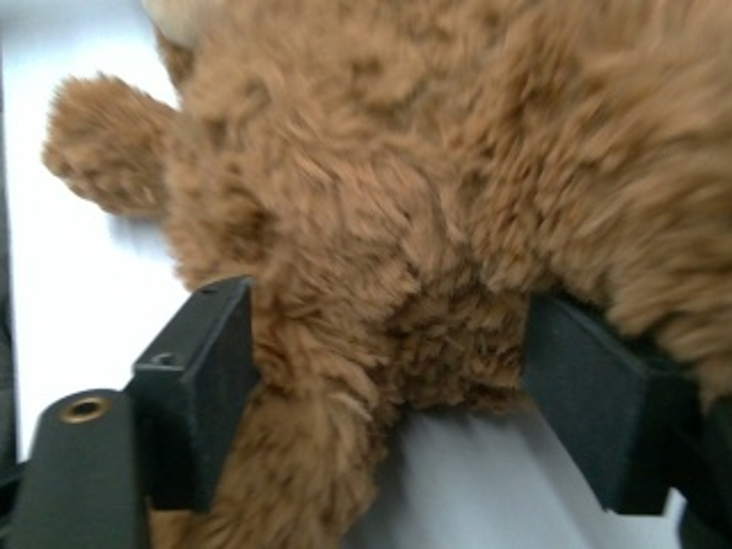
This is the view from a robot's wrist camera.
[INFO] front-most of the bear at (451, 207), the point at (490, 451): The bear at (451, 207)
[INFO] camera-to-point at (515, 250) distance: 8.8 cm
[INFO] the point at (394, 145) camera depth: 9.4 cm
